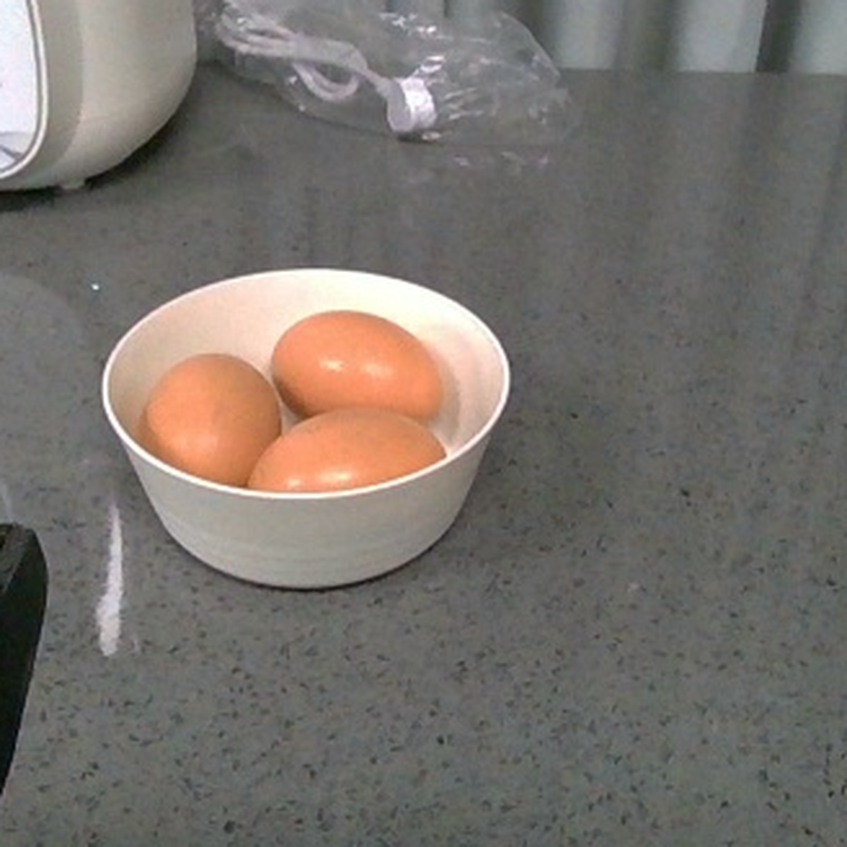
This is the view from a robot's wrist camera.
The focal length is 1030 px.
How far is the topmost egg laterally from where the fingertips are? (Unit: m) Answer: 0.014 metres left
Estimate the left/right move needed to align the gripper with the white bowl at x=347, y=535. (Unit: m) Answer: 0.011 metres left
Looking down the gripper's axis, how far ahead of the tips is the topmost egg? (Unit: m) Answer: about 0.201 metres
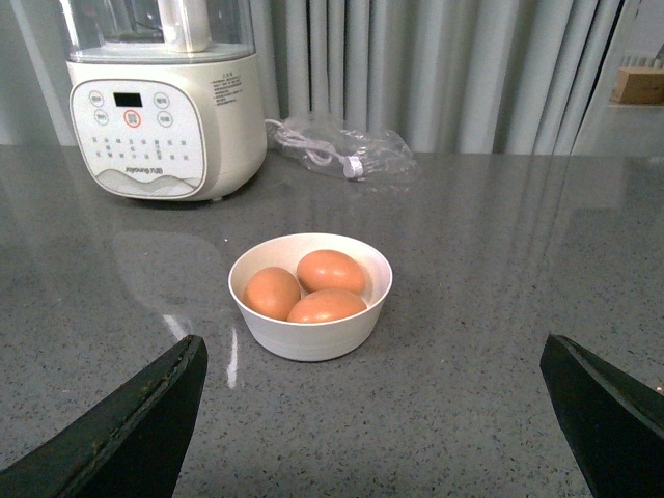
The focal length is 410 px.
How far is the topmost egg laterally from where the fingertips are? (Unit: m) Answer: 0.014 metres left
Estimate the left/right move needed to align the gripper with the cream push-button appliance. (Unit: m) Answer: 0.183 metres left
Looking down the gripper's axis, how far ahead of the tips is the cream push-button appliance? (Unit: m) Answer: about 0.373 metres
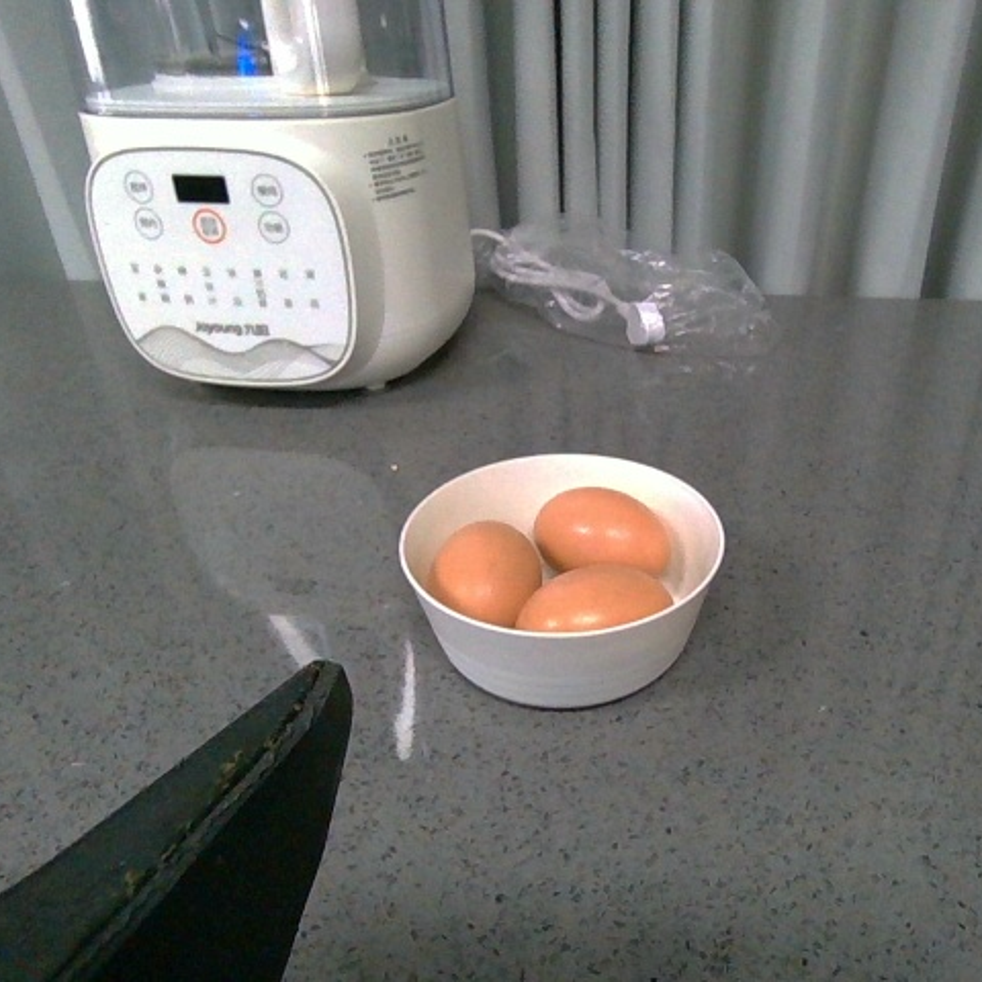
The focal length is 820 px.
How far is the white bowl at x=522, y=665 laterally from where the fingertips are? (Unit: m) Answer: 0.033 metres left
Estimate the left/right move needed to align the gripper with the topmost egg. (Unit: m) Answer: 0.014 metres left
Looking down the gripper's axis, how far ahead of the tips is the topmost egg? (Unit: m) Answer: about 0.201 metres
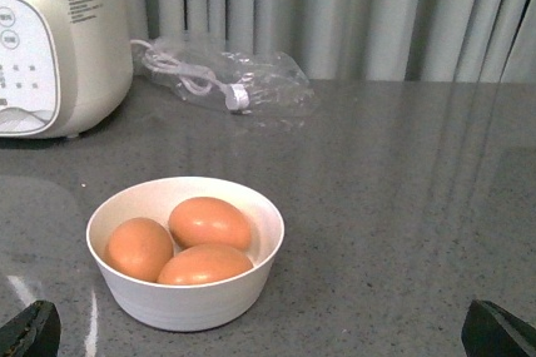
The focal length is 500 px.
How far is the white bowl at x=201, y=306 laterally from where the fingertips are? (Unit: m) Answer: 0.014 metres left
Estimate the left/right move needed to align the gripper with the cream push-button appliance. (Unit: m) Answer: 0.182 metres left
Looking down the gripper's axis, how far ahead of the tips is the cream push-button appliance? (Unit: m) Answer: about 0.374 metres
